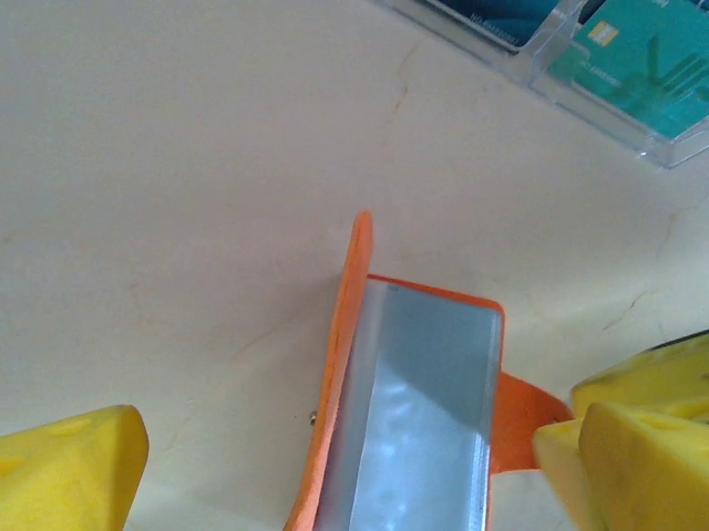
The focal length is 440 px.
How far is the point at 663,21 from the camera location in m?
0.19

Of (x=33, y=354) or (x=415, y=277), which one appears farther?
(x=415, y=277)

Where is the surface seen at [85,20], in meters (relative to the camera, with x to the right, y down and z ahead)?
(-0.103, -0.094, 0.166)

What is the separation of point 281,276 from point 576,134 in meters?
0.17

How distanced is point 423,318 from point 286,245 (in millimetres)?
62

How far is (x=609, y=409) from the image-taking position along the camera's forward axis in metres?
0.08

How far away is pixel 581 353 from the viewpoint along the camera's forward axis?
20.3 cm

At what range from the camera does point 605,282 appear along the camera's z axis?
0.704 ft

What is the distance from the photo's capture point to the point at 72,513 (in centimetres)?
7.1

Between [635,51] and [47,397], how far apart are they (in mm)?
283

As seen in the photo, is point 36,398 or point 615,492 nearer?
point 615,492

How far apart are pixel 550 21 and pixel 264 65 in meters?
0.14

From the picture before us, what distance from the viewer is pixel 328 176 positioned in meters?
0.18

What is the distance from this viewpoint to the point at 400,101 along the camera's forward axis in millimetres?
199

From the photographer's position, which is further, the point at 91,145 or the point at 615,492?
the point at 91,145

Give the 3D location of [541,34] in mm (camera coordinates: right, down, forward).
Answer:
(90, -111, 208)

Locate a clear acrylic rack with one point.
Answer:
(554, 55)

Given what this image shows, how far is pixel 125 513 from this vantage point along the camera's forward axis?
87mm
